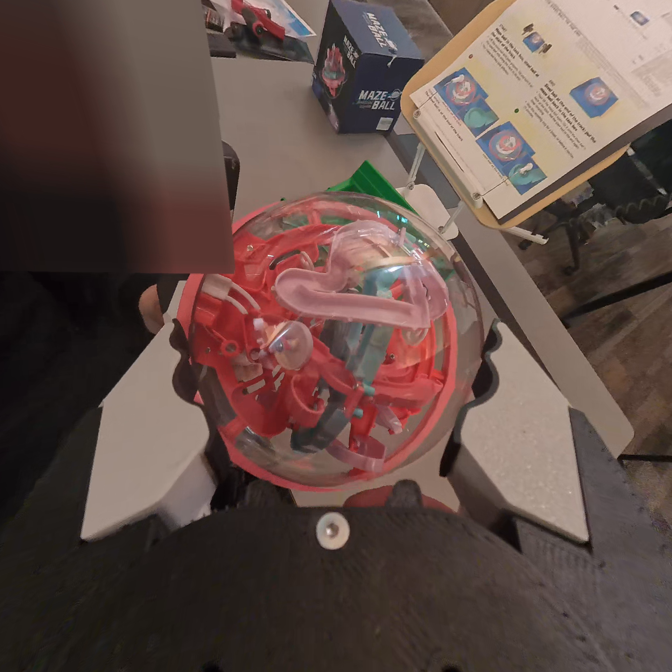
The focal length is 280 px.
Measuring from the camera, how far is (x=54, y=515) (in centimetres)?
5.4

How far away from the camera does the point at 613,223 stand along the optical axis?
7.993 ft

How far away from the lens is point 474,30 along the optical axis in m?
0.486

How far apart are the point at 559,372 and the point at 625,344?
6.401 ft

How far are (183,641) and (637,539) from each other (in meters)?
0.078

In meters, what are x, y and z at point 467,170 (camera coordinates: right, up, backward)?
(0.231, 0.291, -0.496)

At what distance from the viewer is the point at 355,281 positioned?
0.435 feet

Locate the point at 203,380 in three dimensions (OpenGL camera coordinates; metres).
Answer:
(-0.063, -0.021, -0.134)

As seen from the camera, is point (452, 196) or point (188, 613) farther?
point (452, 196)

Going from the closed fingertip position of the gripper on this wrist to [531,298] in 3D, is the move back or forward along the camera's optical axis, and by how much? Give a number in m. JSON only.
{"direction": "forward", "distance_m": 0.560}

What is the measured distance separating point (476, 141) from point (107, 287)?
0.660m

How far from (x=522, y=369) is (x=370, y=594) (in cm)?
8.0

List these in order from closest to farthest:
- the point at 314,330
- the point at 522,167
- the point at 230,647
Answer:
1. the point at 230,647
2. the point at 314,330
3. the point at 522,167

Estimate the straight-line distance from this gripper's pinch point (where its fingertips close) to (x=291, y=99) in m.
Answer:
0.782

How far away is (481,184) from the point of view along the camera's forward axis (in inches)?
19.33

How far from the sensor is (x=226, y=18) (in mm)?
720

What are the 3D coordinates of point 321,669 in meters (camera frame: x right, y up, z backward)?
(-0.002, -0.043, -0.036)

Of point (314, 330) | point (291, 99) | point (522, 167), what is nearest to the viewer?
point (314, 330)

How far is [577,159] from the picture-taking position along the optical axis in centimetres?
44.5

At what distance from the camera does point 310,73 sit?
2.438ft

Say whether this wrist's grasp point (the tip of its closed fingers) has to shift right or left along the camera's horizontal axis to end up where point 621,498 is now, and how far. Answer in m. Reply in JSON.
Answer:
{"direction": "right", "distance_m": 0.059}

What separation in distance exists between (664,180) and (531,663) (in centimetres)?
262.3

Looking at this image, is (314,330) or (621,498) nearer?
(621,498)

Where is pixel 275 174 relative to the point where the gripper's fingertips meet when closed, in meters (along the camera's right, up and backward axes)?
(-0.128, 0.326, -0.441)

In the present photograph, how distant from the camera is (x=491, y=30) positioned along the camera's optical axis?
47.6cm

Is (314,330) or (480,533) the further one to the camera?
(314,330)

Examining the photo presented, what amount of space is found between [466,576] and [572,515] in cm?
2.9
